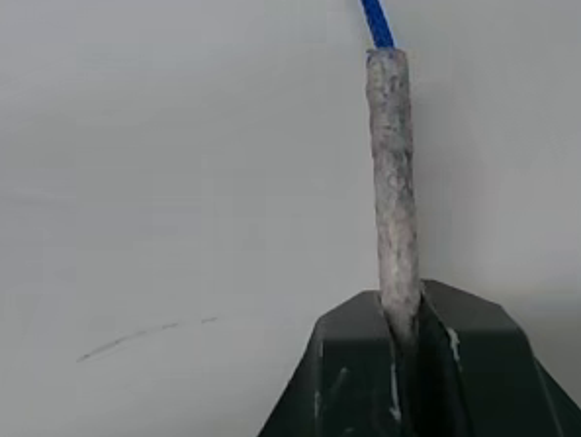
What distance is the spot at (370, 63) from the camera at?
Approximately 4 in.

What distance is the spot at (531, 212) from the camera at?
Approximately 4 in.

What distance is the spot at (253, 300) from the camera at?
Approximately 4 in.

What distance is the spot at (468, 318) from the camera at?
Approximately 3 in.

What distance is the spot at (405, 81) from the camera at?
Approximately 4 in.

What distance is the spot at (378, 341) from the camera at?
Approximately 3 in.

